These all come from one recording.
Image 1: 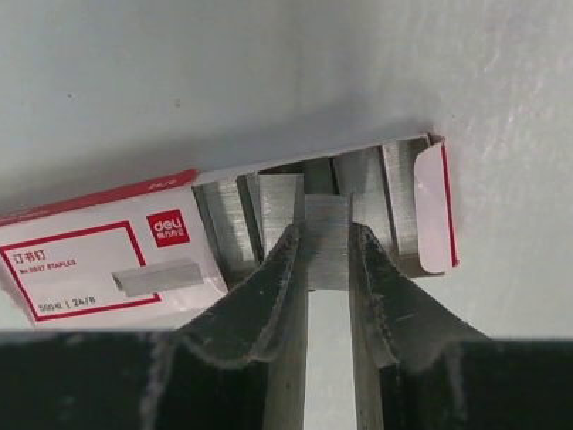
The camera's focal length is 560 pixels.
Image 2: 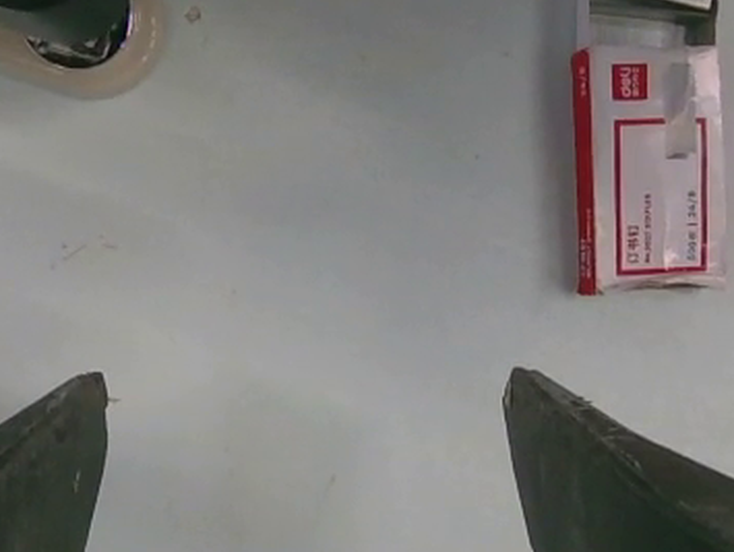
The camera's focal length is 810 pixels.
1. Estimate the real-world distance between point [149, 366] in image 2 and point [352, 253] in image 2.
0.062 m
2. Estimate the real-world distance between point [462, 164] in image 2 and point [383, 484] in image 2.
0.091 m
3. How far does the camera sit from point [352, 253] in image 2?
0.221 m
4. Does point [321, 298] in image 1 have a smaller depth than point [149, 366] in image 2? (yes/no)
Yes
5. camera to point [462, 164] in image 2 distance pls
0.226 m
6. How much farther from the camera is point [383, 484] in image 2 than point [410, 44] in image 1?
0.088 m
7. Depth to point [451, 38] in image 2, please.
0.223 m
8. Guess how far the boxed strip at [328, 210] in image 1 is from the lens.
0.149 m
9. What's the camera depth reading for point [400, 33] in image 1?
0.137 m
